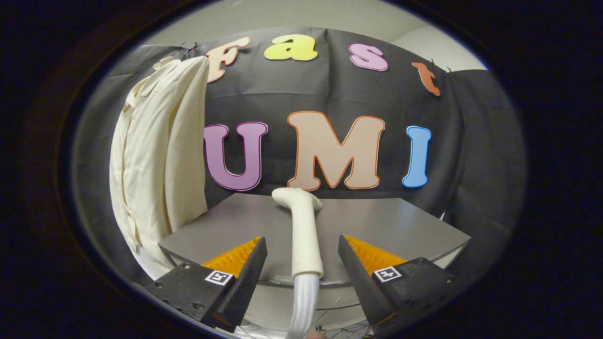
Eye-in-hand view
Report the depth value at the grey table seen at (400, 226).
a. 11.5 centimeters b. 54.5 centimeters c. 118.8 centimeters d. 25.0 centimeters
Answer:
d
What's the camera's distance to the spot at pixel (254, 181)?
a. 30.9 centimeters b. 16.7 centimeters c. 57.4 centimeters
Answer:
c
How far from the camera would you say the spot at pixel (240, 141) is?
a. 120.6 centimeters b. 53.3 centimeters c. 80.2 centimeters d. 35.4 centimeters
Answer:
b
I need to know: is the spot at pixel (301, 171) over 80 centimeters from the camera?
a. No b. Yes
Answer:
a
